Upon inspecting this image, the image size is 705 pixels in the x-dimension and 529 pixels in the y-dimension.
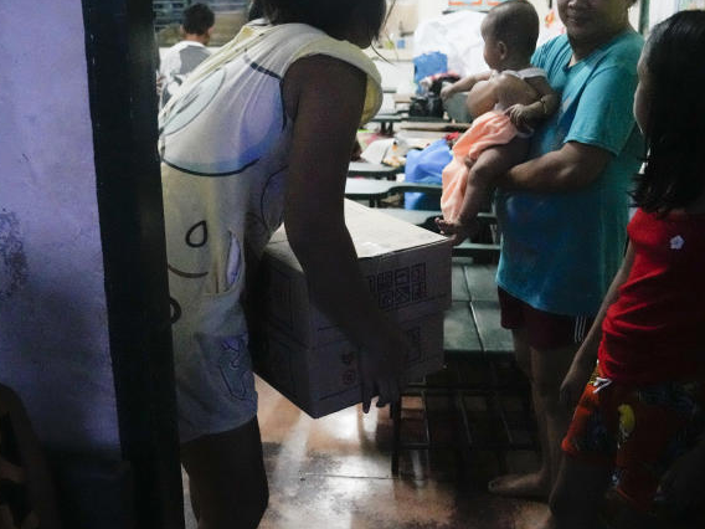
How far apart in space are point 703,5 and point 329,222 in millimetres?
2339

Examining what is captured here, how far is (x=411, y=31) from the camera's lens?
8.05m

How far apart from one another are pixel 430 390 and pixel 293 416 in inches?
20.4

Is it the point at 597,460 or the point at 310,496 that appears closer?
the point at 597,460

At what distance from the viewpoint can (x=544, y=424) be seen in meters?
2.08

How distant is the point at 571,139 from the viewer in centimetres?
174

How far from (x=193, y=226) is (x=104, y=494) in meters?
0.41

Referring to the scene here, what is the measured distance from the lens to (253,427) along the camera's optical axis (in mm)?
1338

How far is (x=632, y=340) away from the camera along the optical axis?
4.55 feet

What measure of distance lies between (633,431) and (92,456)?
934 mm

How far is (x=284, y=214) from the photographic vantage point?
1.18 m

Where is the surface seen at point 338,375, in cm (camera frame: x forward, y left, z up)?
(132, 3, -19)

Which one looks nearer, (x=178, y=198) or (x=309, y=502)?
(x=178, y=198)

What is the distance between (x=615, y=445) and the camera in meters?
1.46

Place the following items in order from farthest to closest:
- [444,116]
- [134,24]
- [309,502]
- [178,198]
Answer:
[444,116] → [309,502] → [178,198] → [134,24]

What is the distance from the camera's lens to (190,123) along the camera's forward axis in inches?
46.8

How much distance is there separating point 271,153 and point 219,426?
0.46 metres

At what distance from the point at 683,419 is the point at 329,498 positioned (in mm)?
1207

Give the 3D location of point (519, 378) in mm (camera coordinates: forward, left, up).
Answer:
(2781, -603, -411)

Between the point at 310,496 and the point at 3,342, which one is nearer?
the point at 3,342

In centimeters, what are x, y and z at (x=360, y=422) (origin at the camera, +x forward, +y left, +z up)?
(273, -3, -57)

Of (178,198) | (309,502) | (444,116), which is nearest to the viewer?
(178,198)

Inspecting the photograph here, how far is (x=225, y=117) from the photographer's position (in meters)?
1.17
